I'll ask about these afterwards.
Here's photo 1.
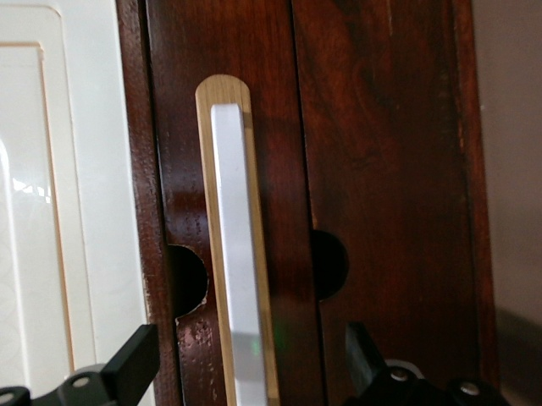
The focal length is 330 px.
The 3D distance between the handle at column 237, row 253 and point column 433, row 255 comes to 12cm.
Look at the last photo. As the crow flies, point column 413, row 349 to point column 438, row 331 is 2cm.
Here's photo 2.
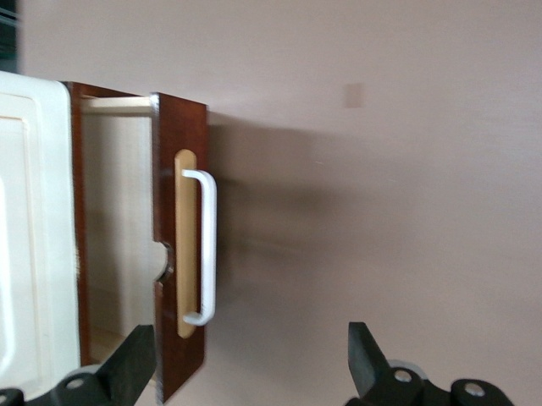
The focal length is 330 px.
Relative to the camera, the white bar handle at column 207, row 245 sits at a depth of 34cm.
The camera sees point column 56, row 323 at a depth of 34cm.
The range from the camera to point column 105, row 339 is 40cm.
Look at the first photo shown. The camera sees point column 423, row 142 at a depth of 19cm.
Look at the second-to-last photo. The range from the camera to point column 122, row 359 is 12cm.
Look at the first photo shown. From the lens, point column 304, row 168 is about 18cm away.
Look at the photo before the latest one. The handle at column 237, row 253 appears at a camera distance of 15cm.
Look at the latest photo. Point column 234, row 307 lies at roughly 53cm from the camera.
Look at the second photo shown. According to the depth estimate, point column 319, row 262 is 46cm from the camera.
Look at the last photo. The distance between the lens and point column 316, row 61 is 41cm.
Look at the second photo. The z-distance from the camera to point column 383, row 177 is 40cm.
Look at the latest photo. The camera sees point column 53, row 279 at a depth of 33cm.
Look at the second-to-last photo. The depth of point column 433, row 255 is 20cm.
